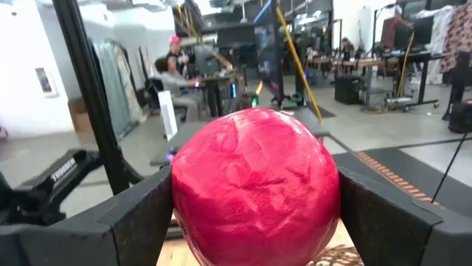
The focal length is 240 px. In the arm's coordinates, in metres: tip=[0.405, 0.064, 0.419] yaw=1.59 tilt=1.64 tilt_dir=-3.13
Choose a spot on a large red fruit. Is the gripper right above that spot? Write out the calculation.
Large red fruit: at (254, 184)
Where the gripper would land: (257, 175)
Error right in the picture ≈ -0.002 m
Error up in the picture ≈ -0.025 m
Picture right, in the arm's axes = (cos(yaw), sin(yaw)) = (cos(1.59), sin(1.59)) = (-0.019, 1.000)
Picture up, in the arm's axes = (-sin(yaw), cos(yaw)) = (-1.000, -0.019)
Move = error right × picture right + error up × picture up = -0.002 × (-0.019, 1.000) + (-0.025) × (-1.000, -0.019) = (0.025, -0.002) m
Goal = tip + move = (0.405, 0.064) + (0.025, -0.002) = (0.430, 0.062) m
Length of the move = √(0.025² + (-0.002)²) = 0.025 m
Lined up (within 0.02 m)? 0.025 ≥ 0.02, so no
